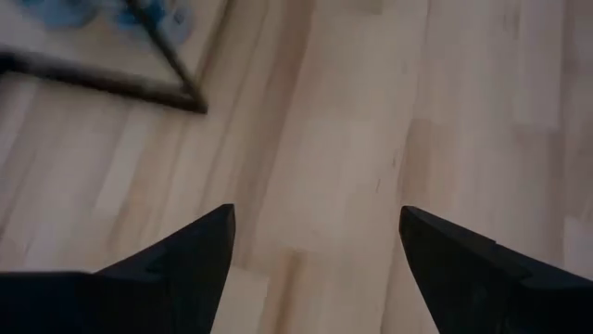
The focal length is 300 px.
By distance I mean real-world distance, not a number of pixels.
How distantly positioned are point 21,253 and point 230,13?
0.281m

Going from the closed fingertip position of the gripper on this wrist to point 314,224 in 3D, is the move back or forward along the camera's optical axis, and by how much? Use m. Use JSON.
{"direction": "forward", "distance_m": 0.141}

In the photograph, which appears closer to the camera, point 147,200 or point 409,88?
point 147,200

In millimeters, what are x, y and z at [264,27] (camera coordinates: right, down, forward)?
(-34, -143, 299)

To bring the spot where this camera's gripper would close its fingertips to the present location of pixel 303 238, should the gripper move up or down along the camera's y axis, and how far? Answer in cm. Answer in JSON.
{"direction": "down", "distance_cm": 3.7}

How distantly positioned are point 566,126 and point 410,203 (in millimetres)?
169

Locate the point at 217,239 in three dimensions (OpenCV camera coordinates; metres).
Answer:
(-0.023, 0.019, 0.083)

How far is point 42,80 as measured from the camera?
0.282 m

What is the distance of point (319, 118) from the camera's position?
0.902 ft

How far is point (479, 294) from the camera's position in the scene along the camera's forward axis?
70mm

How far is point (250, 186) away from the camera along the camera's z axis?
25.8cm

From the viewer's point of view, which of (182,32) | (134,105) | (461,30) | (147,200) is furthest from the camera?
(461,30)

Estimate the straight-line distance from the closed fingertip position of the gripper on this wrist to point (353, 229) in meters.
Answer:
0.148

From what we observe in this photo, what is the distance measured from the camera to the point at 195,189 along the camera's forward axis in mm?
257

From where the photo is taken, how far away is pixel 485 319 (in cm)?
6.9

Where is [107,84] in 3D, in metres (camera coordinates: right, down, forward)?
(-0.180, -0.080, 0.280)

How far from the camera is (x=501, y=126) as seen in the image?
275 millimetres

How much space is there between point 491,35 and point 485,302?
1.056 feet

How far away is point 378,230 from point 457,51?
0.195 m

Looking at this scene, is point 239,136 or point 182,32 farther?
point 239,136

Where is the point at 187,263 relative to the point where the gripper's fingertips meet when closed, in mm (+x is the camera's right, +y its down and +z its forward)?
(-34, 1, -44)

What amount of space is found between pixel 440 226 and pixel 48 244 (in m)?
0.295

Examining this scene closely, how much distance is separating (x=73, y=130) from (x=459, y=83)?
0.361 m

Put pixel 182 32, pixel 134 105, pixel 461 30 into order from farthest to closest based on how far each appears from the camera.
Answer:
pixel 461 30
pixel 134 105
pixel 182 32

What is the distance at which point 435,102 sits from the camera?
0.919 ft

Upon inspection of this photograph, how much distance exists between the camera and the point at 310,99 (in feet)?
0.917
